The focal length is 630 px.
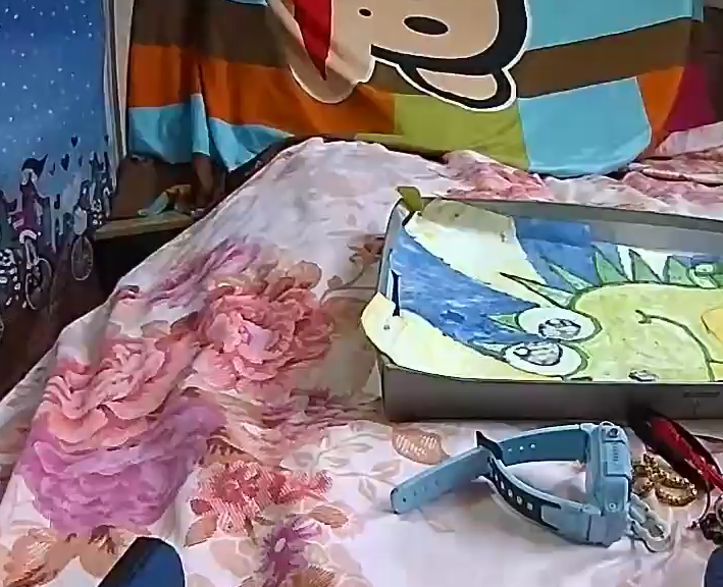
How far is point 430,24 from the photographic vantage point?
58.96 inches

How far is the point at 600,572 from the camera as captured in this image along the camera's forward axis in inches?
9.23

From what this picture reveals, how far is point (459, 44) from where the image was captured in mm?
1478

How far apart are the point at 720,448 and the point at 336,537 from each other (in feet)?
0.766

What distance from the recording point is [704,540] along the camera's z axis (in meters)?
0.251

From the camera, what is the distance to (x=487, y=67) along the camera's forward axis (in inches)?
57.09

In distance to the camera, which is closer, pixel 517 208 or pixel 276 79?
pixel 517 208

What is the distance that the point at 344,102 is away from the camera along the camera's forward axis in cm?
135.6

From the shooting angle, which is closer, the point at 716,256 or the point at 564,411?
the point at 564,411

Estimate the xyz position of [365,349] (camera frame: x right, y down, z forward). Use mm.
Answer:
(3, 37, 417)

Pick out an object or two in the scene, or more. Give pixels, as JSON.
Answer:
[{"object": "blue watch", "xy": [537, 483]}]

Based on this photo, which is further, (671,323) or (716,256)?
(716,256)

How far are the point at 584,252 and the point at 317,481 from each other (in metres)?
0.340

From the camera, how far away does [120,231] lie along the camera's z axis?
126.4cm

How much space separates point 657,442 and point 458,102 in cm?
119.9

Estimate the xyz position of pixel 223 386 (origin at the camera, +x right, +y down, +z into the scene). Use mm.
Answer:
(-88, 57, 388)

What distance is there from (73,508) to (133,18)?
141.8cm

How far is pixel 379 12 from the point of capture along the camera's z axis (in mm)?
1495
